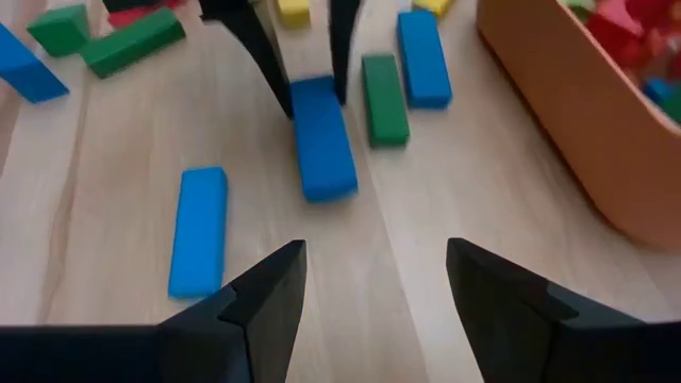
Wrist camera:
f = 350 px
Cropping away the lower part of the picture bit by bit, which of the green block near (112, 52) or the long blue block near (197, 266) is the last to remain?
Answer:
The green block
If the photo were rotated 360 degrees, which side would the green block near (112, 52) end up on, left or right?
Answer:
Left
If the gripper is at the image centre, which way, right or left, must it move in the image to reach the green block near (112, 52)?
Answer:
Left
